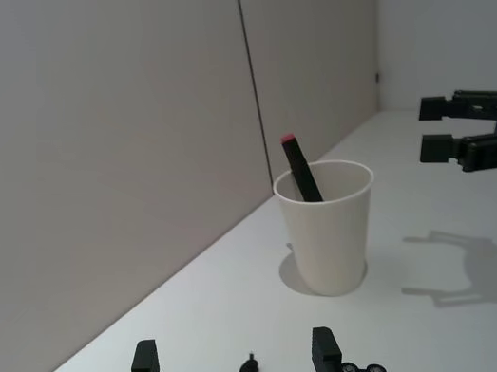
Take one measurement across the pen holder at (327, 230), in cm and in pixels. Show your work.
Actual size ≈ 13.1 cm
Edge pixels: (323, 160), (323, 294)
Size in pixels = 294 - 160 = 134 px
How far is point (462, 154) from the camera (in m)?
0.246
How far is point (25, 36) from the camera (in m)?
0.299
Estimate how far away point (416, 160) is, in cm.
58.9
